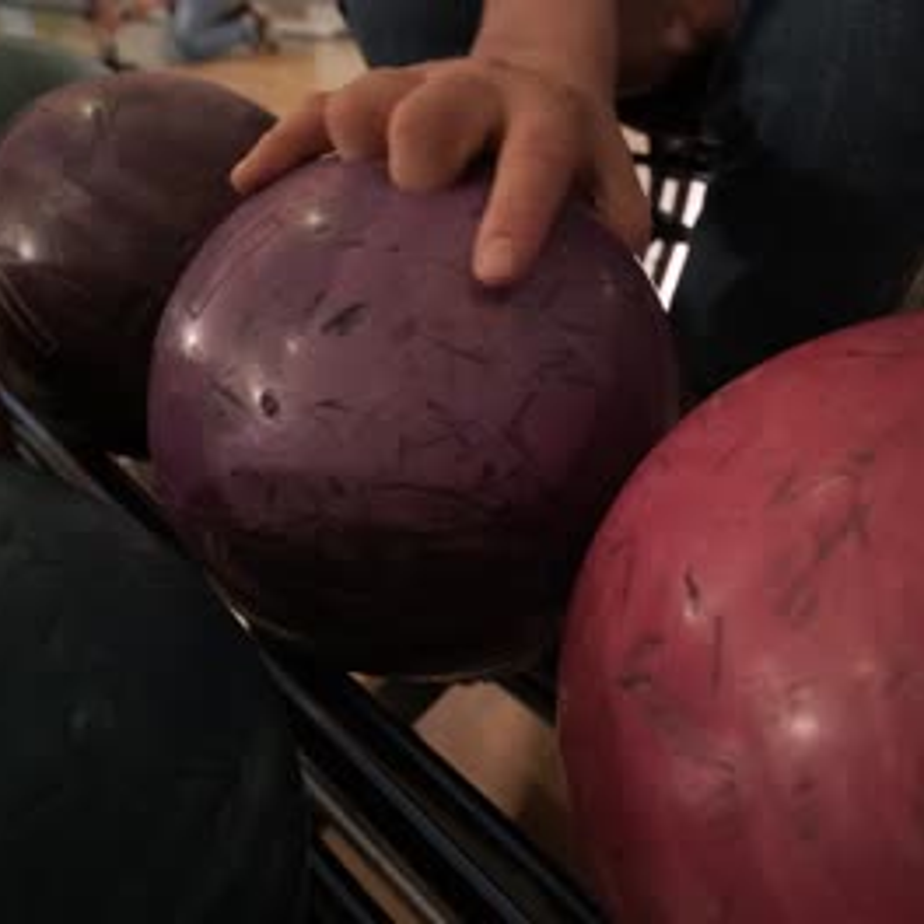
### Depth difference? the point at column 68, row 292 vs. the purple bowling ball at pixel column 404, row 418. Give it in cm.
19.5

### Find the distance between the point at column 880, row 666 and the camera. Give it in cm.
32.9

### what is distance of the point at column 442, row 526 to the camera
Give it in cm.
47.5

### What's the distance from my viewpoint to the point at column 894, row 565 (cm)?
33.7

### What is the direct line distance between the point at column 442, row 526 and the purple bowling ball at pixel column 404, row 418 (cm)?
4.8

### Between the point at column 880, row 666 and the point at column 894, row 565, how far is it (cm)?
2.9

